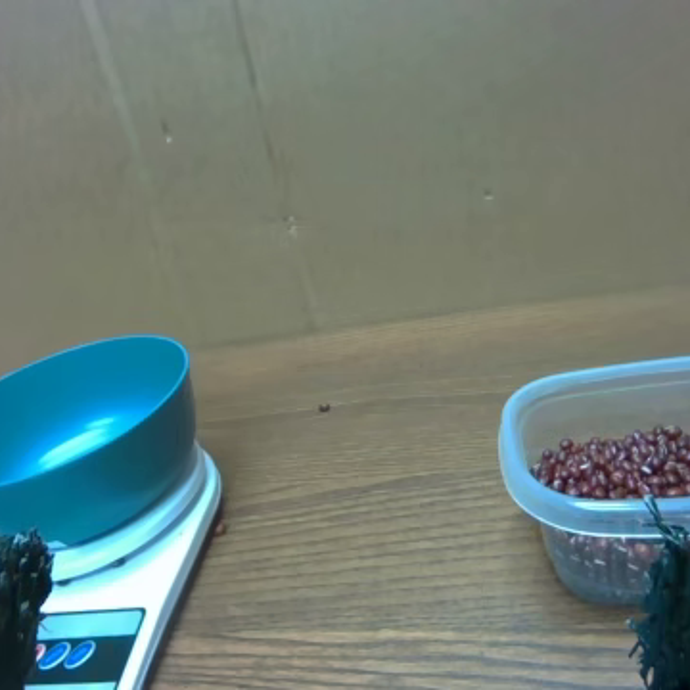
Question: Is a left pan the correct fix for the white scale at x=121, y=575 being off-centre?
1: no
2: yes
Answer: 2

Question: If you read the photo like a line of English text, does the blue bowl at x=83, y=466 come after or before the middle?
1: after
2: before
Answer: 2

